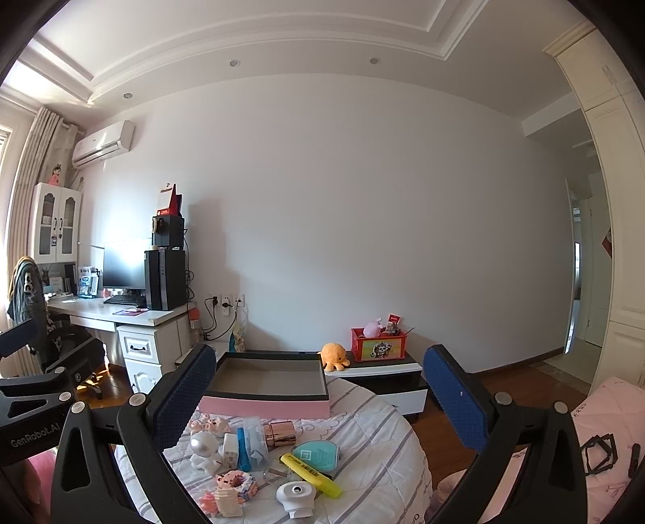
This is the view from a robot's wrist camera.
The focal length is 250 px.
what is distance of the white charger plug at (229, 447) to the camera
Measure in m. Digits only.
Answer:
0.31
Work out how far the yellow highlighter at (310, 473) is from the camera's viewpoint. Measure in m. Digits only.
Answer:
0.27
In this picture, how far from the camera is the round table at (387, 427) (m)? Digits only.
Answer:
0.41
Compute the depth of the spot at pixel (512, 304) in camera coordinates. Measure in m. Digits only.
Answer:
1.74
